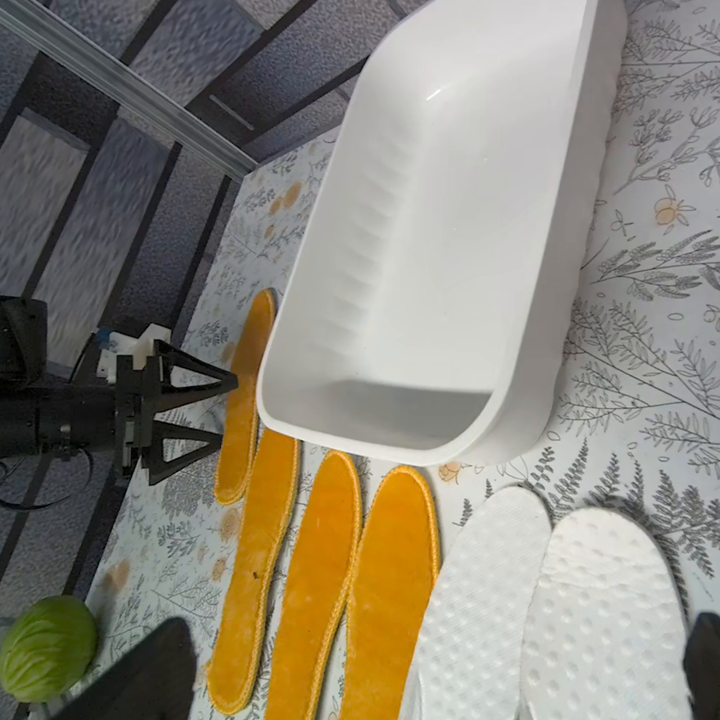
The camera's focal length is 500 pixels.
How far forward along the gripper's axis does the white insole at <460, 694> sit relative to the gripper's fingertips, in millimetres? Return JSON.
Answer: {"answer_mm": 100}
Measure how far the orange insole at <396, 564> is from the gripper's fingertips. Use millimetres. Return JSON.
Answer: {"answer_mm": 242}
What lateral offset do the fingertips have to make up to be aligned with the white insole at <460, 694>, in millimetres? Return JSON. Use signs: + is right.
Answer: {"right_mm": 12}
In this wrist-cam shot, should you move up or down to point straight at the white insole at <460, 694>? Return JSON.
Answer: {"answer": "down"}
